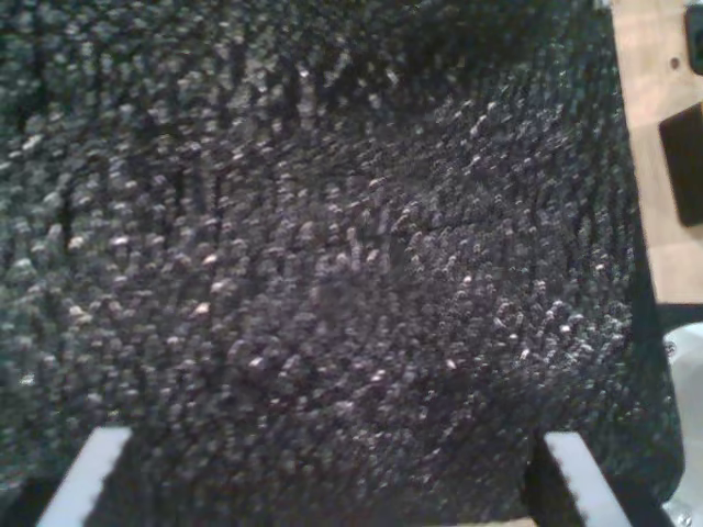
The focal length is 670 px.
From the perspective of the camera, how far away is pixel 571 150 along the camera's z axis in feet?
0.975

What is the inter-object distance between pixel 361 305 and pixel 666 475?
5.84 inches

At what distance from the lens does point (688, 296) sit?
16.27 inches

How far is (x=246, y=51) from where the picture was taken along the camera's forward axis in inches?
10.14

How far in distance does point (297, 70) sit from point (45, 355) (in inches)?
5.41

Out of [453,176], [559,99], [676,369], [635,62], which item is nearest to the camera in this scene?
[453,176]

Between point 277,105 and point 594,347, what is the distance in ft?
0.522

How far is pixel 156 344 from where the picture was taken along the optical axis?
0.735 feet

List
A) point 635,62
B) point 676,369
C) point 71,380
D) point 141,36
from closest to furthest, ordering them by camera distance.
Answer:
point 71,380
point 141,36
point 676,369
point 635,62

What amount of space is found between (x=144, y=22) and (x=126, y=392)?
0.440 feet

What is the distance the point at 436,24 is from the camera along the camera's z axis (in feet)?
0.949

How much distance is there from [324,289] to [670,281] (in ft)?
0.863

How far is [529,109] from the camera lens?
0.295 meters

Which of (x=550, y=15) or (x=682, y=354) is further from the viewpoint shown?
(x=682, y=354)

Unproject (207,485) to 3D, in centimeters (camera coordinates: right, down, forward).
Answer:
(-4.8, 7.2, 22.2)

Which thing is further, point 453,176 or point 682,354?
point 682,354

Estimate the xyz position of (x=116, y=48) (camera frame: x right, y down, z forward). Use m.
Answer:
(-0.085, -0.079, 0.243)

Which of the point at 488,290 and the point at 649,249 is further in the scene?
the point at 649,249

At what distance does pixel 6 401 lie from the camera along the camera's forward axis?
21.0 cm

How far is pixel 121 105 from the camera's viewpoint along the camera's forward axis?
239mm

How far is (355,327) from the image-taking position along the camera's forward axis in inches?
9.65

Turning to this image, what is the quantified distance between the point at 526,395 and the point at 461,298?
45mm

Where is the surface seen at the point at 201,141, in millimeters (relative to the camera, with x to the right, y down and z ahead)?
(-55, -46, 244)
